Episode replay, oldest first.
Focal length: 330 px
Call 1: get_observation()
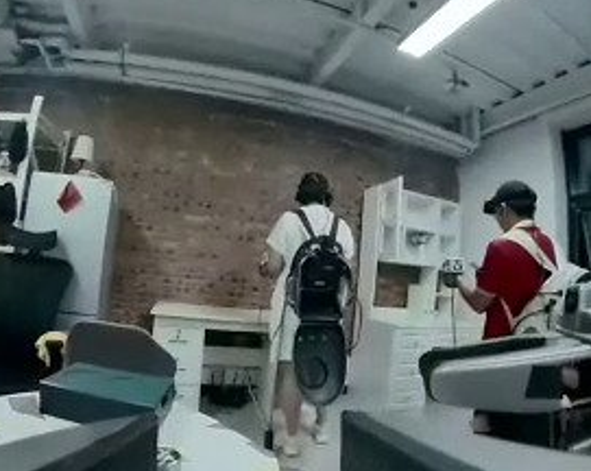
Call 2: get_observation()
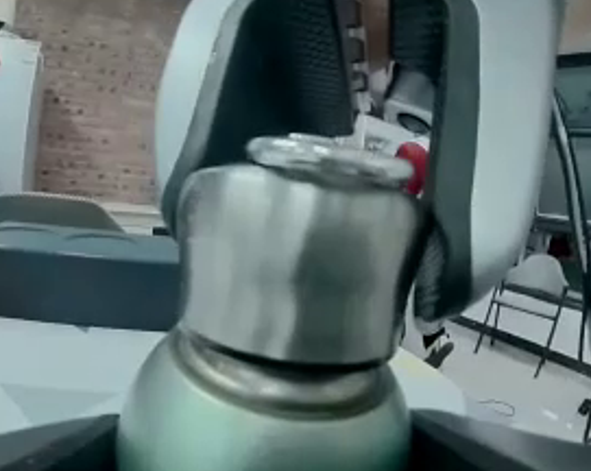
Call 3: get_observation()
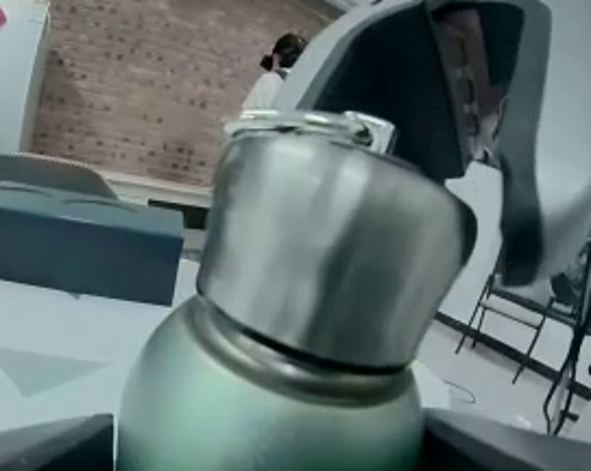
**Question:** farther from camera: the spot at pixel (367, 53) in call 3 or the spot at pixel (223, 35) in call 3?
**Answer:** The spot at pixel (223, 35) in call 3, it's more distant.

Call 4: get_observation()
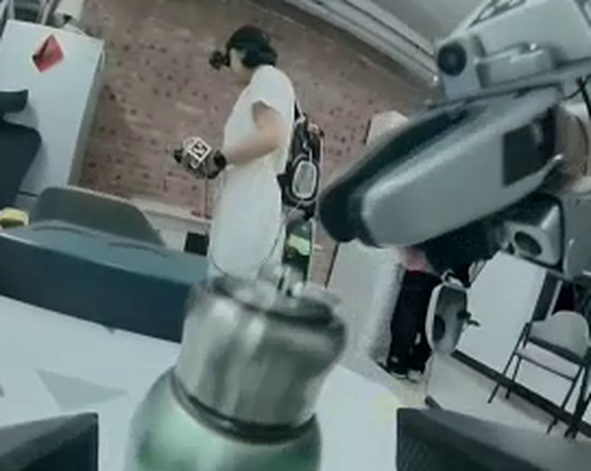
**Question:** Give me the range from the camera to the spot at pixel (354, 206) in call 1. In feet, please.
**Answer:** 10.6 ft, roughly.

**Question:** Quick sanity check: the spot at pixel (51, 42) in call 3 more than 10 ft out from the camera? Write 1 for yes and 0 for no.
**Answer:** 0

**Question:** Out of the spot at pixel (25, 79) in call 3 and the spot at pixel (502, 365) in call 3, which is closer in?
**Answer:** The nearer one is the spot at pixel (25, 79) in call 3.

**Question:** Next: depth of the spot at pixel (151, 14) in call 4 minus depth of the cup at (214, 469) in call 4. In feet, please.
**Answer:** 6.3 ft behind.

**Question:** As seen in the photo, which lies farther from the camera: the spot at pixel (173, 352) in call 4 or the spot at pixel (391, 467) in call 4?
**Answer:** The more distant is the spot at pixel (173, 352) in call 4.

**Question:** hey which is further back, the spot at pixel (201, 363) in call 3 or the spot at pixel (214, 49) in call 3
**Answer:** The farther one is the spot at pixel (214, 49) in call 3.

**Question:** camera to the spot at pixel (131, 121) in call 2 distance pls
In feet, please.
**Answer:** Close to 6.8 ft.

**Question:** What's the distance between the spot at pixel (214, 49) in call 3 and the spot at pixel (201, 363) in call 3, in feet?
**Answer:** Roughly 8.8 ft in a straight line.

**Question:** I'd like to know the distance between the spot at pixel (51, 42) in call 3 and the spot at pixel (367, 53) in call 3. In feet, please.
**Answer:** The distance is about 8.1 ft.

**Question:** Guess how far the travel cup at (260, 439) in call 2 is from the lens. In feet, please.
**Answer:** 0.2 ft, roughly.

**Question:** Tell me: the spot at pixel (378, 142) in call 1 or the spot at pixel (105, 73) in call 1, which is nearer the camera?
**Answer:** The spot at pixel (105, 73) in call 1 is the nearer one.

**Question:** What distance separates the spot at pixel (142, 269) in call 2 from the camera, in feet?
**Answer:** Roughly 0.9 ft from the viewpoint.

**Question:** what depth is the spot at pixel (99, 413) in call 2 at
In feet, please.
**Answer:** I'd say 0.5 ft.

